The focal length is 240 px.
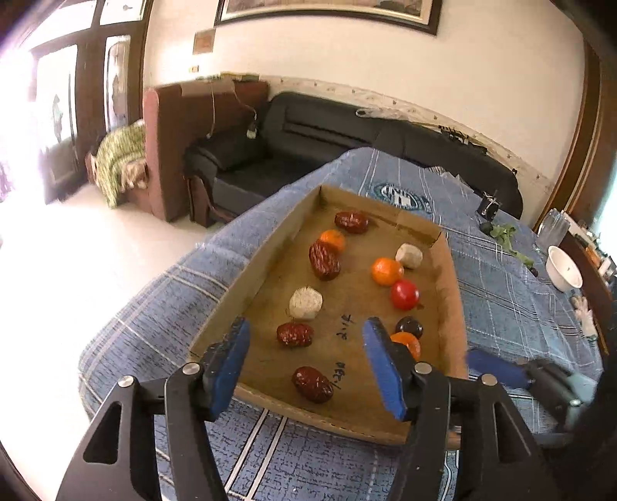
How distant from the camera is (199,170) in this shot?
1224mm

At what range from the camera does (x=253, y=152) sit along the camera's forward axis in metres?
1.366

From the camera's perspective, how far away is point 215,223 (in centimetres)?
146.7

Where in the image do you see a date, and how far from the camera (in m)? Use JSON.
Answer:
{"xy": [294, 334], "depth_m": 0.177}

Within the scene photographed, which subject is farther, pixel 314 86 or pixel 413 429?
pixel 314 86

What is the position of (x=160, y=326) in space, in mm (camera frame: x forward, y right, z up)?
(165, -123, -56)

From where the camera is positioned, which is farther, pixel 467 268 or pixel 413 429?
pixel 467 268

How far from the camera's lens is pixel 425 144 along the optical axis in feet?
3.782

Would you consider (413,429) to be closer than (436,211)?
Yes

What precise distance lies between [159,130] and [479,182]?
72.84 inches

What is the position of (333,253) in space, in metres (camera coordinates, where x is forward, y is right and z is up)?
(0.241, 0.026, 0.006)

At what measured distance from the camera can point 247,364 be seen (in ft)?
0.546

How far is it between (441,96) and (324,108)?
0.802m

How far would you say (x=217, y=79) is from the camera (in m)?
1.088

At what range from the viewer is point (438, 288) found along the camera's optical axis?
10.35 inches

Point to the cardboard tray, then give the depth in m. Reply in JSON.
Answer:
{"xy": [449, 293], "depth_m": 0.235}

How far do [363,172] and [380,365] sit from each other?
1.666ft

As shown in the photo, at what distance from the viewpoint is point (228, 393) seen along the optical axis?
0.074 m

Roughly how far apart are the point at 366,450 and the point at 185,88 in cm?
152.1
